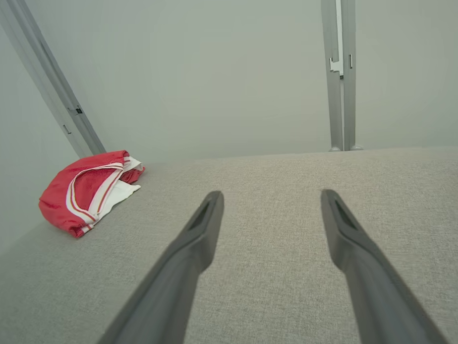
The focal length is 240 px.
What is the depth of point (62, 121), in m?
0.871
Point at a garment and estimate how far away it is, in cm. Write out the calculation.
Position in the image: (90, 185)
Edge pixels: (50, 222), (129, 154)
Size in pixels = sqrt((129 - 50)^2 + (222 - 154)^2) = 104 px
Physical size: about 19.3 cm
Depth = focal length * physical size / size in pixels = 240 * 19.3 / 104 = 44.5 cm
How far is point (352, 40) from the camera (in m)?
0.619
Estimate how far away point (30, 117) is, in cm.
77.1
